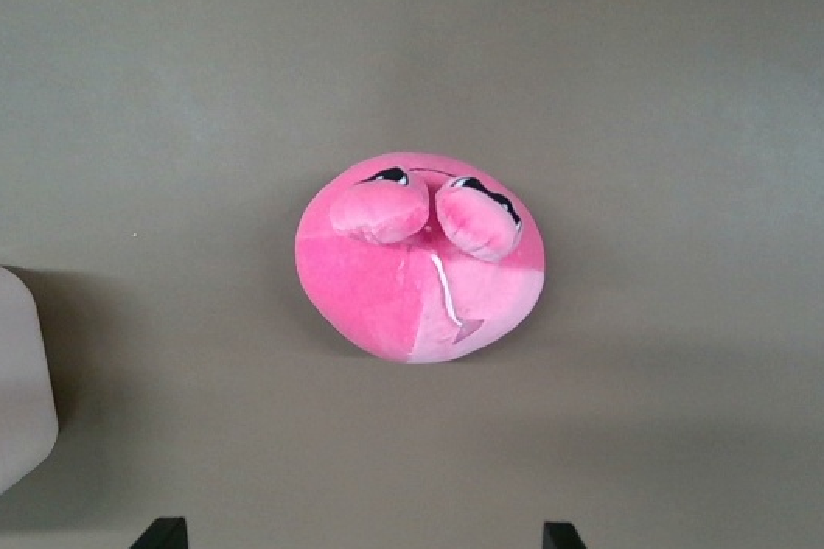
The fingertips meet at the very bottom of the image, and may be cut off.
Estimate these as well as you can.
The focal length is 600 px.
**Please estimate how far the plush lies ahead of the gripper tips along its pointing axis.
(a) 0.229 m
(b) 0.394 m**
(a)

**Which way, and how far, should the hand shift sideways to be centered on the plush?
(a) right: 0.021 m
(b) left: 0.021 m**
(a)

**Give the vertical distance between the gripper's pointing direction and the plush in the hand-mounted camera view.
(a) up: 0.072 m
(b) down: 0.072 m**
(a)

